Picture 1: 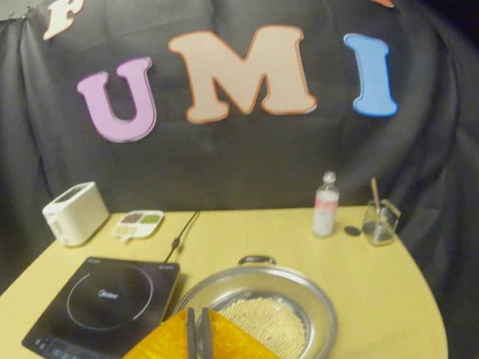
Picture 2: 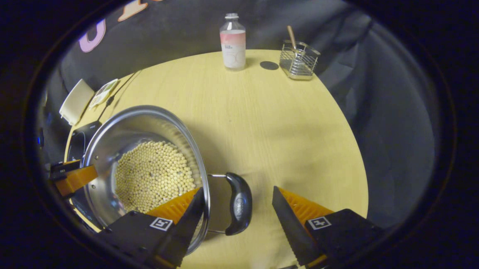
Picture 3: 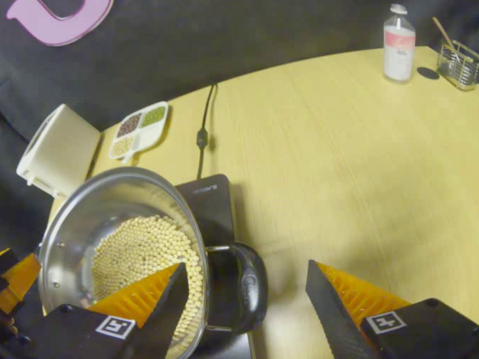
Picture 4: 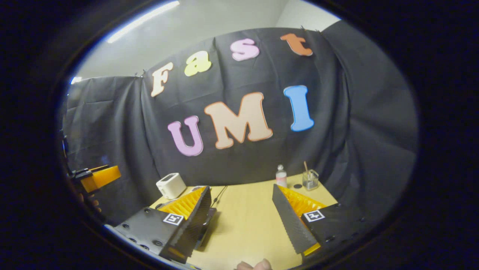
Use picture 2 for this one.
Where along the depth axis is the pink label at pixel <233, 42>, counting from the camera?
About 9.2in
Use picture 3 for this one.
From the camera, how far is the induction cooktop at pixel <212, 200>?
About 10.3in
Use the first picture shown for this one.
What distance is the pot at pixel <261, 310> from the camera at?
About 14.3in
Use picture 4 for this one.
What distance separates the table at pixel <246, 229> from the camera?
About 14.4in
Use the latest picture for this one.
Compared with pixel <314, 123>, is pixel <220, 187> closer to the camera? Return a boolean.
False
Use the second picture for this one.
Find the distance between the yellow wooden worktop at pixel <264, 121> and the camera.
About 9.4in
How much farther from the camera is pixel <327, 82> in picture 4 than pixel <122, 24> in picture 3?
9.8in
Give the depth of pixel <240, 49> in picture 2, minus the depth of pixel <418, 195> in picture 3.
1.3in
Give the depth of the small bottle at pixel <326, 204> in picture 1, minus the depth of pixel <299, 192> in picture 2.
15.4in
